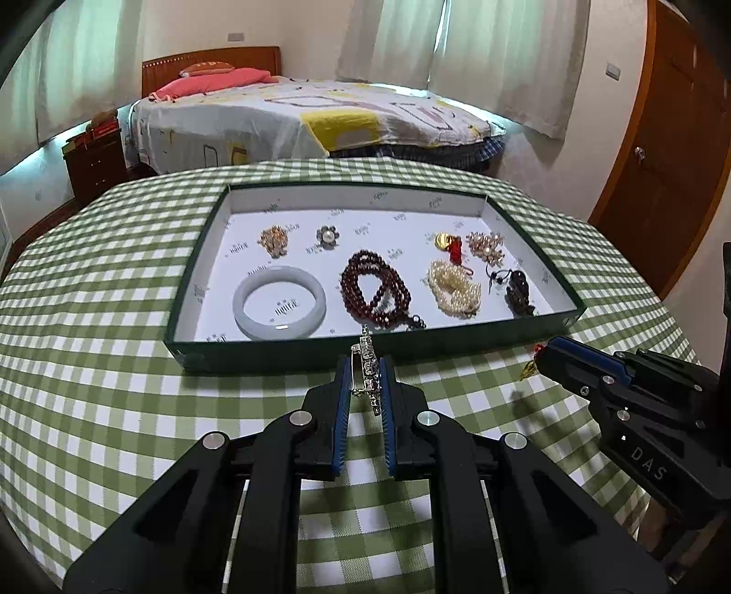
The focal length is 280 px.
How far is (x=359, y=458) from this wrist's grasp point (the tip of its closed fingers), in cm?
5.4

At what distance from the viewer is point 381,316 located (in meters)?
0.20

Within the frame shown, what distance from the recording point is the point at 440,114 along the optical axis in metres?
1.02

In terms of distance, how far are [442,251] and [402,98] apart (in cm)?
125.1

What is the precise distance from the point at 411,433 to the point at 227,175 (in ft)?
1.41

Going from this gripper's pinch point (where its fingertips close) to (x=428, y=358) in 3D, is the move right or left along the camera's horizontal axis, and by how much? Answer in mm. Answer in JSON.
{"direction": "right", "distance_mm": 43}

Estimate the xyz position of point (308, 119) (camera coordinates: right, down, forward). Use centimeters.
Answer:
(-10.9, -33.0, 44.8)

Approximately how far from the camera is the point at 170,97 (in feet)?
3.63

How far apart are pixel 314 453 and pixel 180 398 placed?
125mm

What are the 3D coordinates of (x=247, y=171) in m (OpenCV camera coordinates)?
(-0.185, -0.193, 0.381)

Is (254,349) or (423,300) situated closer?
(254,349)

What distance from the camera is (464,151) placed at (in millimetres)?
1066

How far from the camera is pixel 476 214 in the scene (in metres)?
0.35

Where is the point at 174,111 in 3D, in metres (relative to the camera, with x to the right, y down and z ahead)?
(-0.772, -0.736, 0.750)

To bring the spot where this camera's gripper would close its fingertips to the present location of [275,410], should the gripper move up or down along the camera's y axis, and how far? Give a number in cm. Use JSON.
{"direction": "down", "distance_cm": 3.2}

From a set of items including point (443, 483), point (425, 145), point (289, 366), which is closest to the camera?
point (443, 483)

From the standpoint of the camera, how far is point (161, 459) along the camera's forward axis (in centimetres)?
10.8

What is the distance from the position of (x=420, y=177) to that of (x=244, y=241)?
374mm

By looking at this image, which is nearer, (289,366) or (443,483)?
(443,483)

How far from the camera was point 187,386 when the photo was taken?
14.5 cm

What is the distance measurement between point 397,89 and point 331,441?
6.687 ft

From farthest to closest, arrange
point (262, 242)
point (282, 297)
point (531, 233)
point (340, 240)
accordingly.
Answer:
point (531, 233), point (340, 240), point (262, 242), point (282, 297)

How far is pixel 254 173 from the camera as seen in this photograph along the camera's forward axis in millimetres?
376

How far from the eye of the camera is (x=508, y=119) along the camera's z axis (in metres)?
1.23

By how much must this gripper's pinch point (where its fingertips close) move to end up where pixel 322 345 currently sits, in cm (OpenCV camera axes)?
(-2.3, -0.8, 1.8)

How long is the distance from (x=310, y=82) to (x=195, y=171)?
5.716 ft

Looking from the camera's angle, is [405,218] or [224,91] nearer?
[405,218]
